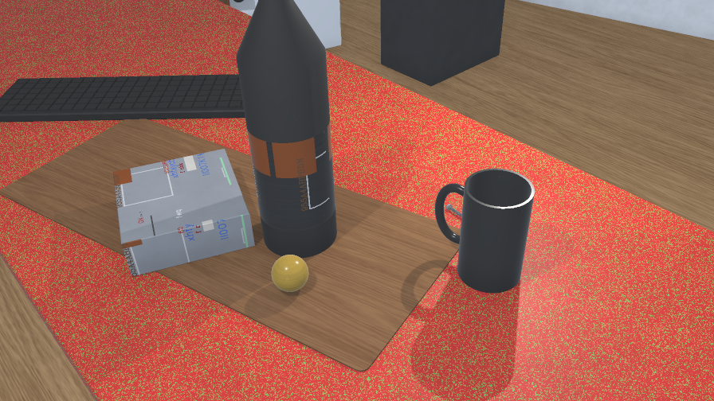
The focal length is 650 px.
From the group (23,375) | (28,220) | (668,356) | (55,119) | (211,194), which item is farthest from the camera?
(23,375)

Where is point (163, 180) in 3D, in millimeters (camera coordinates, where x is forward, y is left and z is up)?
(792, 236, 25)

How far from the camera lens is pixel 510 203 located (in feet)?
2.278

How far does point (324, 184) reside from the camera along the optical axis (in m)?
0.703

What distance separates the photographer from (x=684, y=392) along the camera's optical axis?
1.921 ft

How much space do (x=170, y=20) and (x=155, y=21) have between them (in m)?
0.029

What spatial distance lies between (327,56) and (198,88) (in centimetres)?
25.2

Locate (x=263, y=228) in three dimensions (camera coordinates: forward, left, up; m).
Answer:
(0.749, 0.108, -0.033)

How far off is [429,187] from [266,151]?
267 mm

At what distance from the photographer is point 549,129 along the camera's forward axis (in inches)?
83.41

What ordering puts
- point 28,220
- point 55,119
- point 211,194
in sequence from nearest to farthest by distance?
1. point 211,194
2. point 28,220
3. point 55,119

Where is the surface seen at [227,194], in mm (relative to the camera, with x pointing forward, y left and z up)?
(764, 153, 7)

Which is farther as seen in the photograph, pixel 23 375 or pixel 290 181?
pixel 23 375

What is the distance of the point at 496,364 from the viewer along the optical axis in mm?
617

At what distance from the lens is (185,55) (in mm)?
1211

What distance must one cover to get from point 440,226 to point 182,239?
0.287m

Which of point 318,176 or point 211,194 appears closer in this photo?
point 318,176

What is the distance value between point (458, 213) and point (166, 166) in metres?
0.369

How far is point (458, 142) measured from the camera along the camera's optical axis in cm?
93.6

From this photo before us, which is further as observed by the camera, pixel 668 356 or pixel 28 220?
pixel 28 220

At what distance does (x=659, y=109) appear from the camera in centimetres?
220.1

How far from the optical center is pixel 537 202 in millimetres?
818

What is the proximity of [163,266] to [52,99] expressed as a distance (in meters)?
0.480
